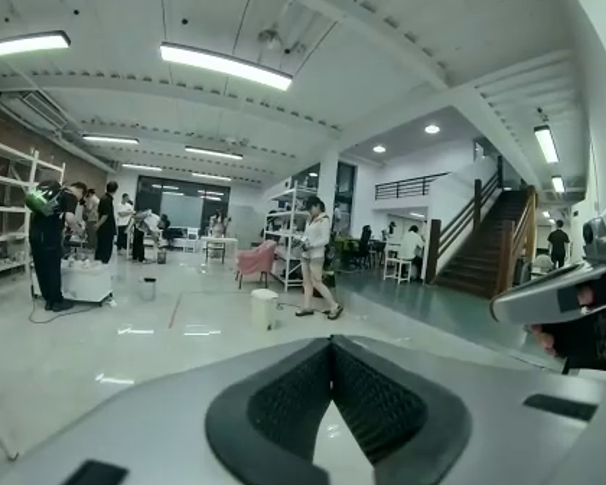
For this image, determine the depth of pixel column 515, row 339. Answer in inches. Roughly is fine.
55
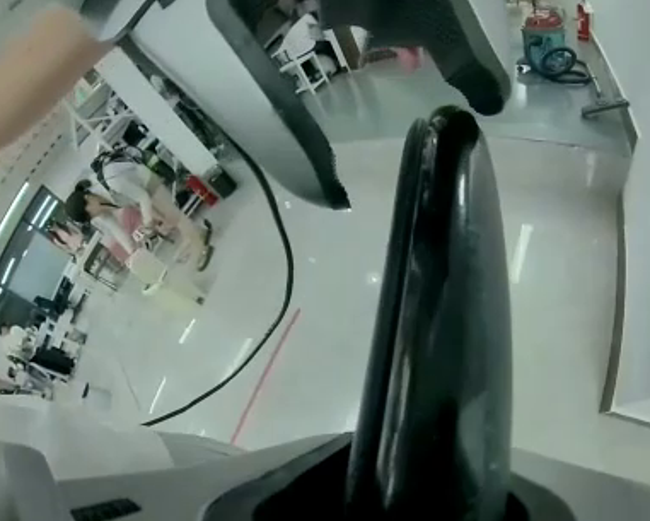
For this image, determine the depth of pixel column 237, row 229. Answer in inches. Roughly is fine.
96
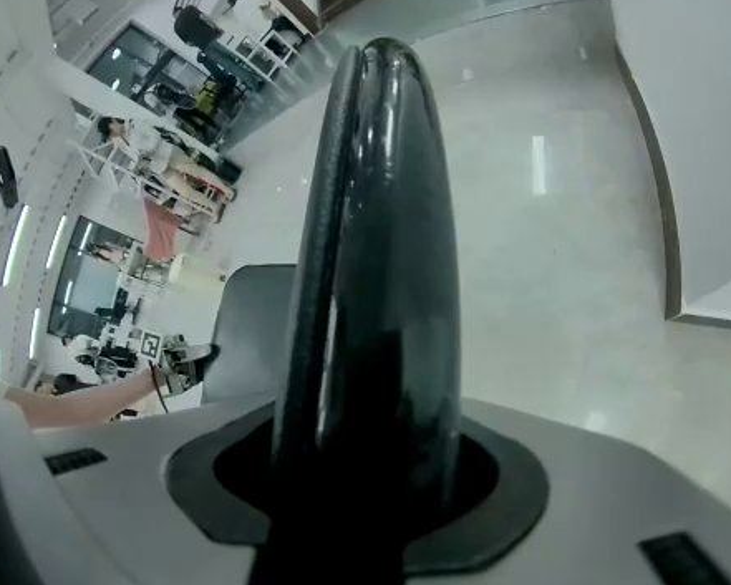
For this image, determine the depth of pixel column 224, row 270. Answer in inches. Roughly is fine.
80
